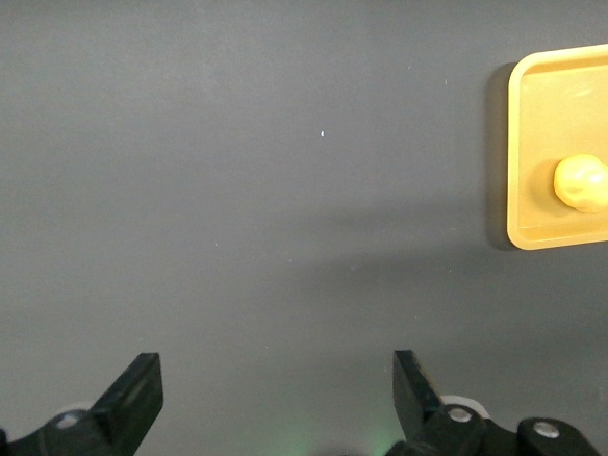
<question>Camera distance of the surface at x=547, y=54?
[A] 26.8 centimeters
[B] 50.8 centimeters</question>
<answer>B</answer>
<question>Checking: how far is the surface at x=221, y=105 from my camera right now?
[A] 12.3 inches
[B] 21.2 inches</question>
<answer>B</answer>
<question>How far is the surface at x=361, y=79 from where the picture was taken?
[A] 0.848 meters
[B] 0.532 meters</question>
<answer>B</answer>
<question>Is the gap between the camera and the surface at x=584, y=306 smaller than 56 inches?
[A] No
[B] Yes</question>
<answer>B</answer>
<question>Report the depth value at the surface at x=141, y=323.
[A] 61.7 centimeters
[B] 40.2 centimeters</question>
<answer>A</answer>
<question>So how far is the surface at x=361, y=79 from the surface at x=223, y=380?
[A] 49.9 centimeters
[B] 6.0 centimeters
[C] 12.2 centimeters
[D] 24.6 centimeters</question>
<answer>A</answer>
